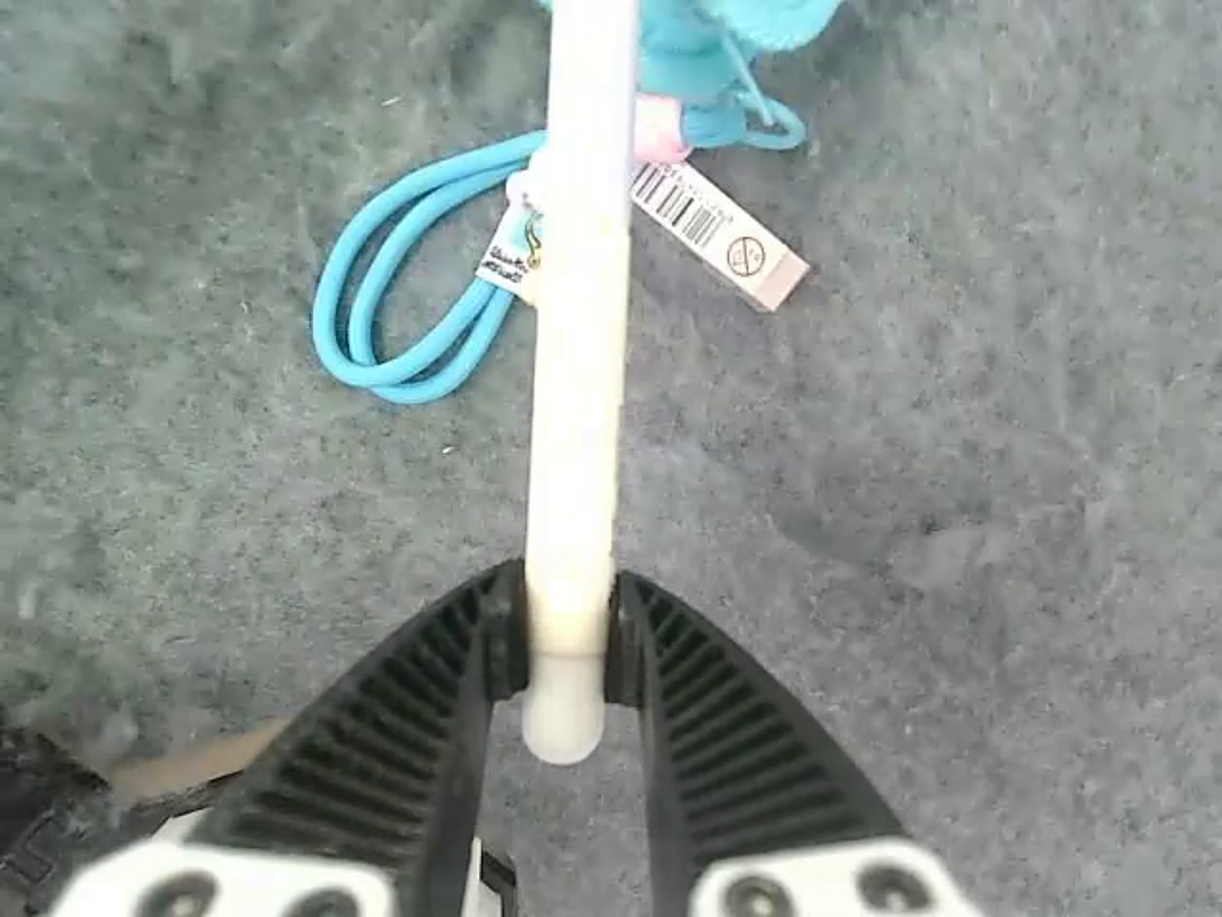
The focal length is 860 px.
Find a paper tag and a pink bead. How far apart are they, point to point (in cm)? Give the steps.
Paper tag: at (673, 191), depth ≈ 21.8 cm
Pink bead: at (659, 113), depth ≈ 20.2 cm
Gap in the image plane ≈ 1.4 cm
Depth gap = 21.8 - 20.2 = 1.6 cm
Total distance = √(gap in the image plane² + depth gap²) = √(1.4² + 1.6²) = 2.1 cm
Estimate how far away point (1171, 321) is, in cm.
26.0
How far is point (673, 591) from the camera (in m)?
0.25
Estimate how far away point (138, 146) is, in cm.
21.1
